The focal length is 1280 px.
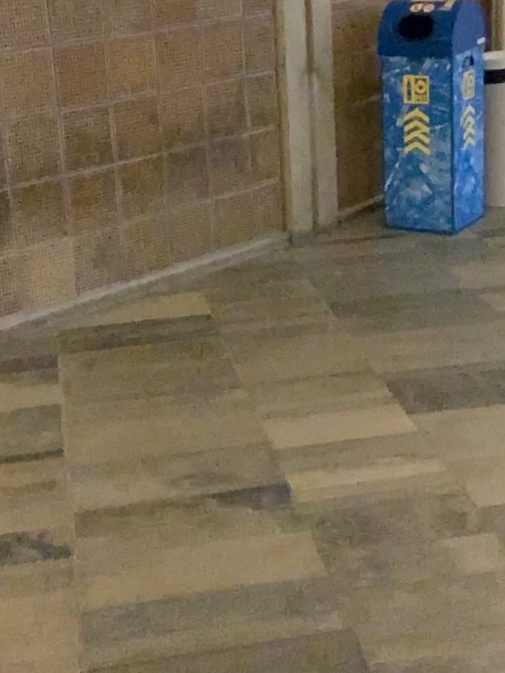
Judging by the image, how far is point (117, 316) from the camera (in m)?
4.90

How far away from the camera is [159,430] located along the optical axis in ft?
13.0

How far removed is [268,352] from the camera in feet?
14.8

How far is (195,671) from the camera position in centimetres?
278

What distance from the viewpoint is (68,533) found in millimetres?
3389

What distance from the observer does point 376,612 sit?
9.71ft

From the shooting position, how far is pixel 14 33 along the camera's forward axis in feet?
15.3

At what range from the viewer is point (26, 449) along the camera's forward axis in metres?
3.89

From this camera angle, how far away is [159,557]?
3.25 metres
